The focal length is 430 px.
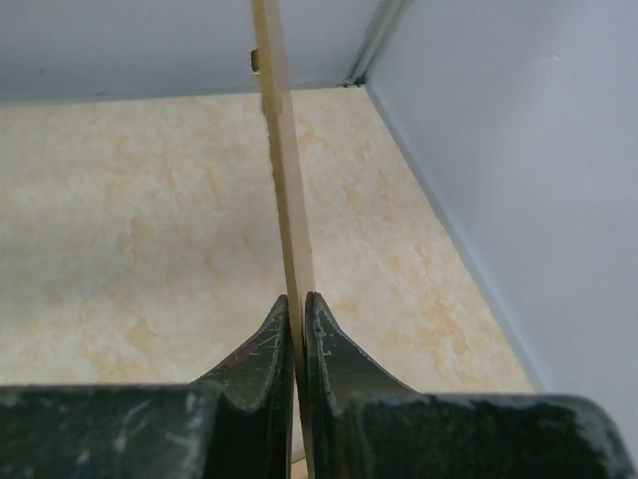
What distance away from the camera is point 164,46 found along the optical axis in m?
0.598

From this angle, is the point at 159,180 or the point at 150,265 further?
the point at 159,180

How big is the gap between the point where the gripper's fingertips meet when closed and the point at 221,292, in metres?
0.372

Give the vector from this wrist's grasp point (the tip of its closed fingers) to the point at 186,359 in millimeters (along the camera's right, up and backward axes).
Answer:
(-135, -106, -305)

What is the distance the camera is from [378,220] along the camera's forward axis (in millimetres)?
635

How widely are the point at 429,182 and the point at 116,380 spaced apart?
0.530 meters

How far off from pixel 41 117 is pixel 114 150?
95 mm

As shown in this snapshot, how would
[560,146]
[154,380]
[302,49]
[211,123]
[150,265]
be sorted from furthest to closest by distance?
[302,49]
[211,123]
[560,146]
[150,265]
[154,380]

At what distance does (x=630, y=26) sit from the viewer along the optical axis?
0.442 m

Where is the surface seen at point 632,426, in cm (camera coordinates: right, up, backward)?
(37.6, -22.4, -51.3)

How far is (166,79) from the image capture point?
0.643 meters

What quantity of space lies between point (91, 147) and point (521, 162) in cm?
55.6

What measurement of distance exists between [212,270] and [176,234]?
63 mm

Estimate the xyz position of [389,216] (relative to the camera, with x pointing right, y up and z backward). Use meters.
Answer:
(0.104, 0.035, -0.646)

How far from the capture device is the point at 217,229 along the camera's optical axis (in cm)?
53.9

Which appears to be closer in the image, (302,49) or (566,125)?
(566,125)

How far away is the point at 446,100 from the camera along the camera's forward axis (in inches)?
26.02

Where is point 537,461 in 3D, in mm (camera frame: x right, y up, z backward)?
(15, -15, -30)

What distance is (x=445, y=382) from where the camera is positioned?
0.545m

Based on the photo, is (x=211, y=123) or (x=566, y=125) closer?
(x=566, y=125)

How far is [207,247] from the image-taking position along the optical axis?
0.522 m

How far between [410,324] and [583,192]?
0.264 m

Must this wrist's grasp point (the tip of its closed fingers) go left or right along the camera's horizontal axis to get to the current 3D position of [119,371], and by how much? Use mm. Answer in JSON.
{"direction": "left", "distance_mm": 195}

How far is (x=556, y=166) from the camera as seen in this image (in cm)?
53.6

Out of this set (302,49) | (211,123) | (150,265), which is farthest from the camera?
(302,49)

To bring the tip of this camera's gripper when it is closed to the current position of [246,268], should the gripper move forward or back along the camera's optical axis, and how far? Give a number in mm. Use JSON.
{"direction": "forward", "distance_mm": 378}

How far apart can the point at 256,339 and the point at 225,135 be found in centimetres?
55.6
